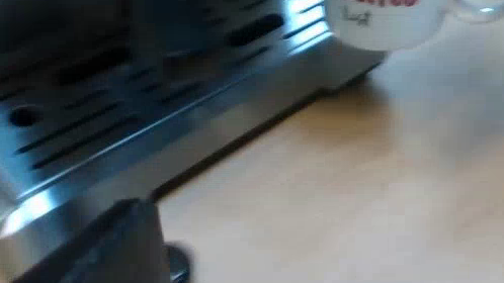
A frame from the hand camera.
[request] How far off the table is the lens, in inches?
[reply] 12.8 in
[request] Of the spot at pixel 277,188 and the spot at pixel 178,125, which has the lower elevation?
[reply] The spot at pixel 277,188
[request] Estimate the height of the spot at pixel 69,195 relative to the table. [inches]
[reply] 2.1 in
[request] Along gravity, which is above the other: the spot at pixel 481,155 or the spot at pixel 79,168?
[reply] The spot at pixel 79,168
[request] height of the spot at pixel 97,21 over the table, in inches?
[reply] 2.3 in
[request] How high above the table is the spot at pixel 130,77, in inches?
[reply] 2.2 in
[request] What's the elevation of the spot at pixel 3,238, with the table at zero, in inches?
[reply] 1.9 in
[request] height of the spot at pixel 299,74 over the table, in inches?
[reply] 1.8 in
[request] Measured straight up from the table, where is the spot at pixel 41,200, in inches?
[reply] 2.2 in
